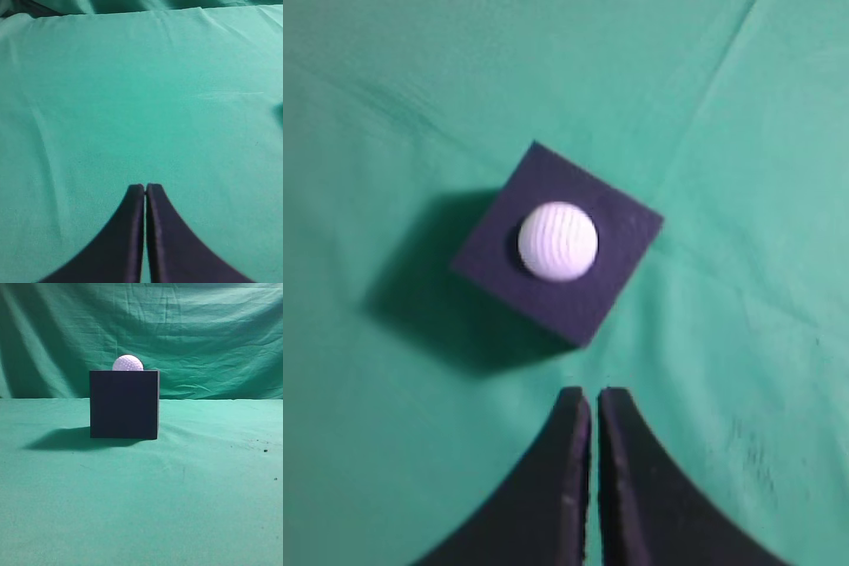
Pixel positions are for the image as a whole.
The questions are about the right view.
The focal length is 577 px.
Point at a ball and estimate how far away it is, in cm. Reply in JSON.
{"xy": [557, 242], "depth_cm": 28.6}
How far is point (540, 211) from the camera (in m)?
0.293
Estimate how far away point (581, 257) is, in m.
0.290
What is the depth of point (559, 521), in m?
0.071
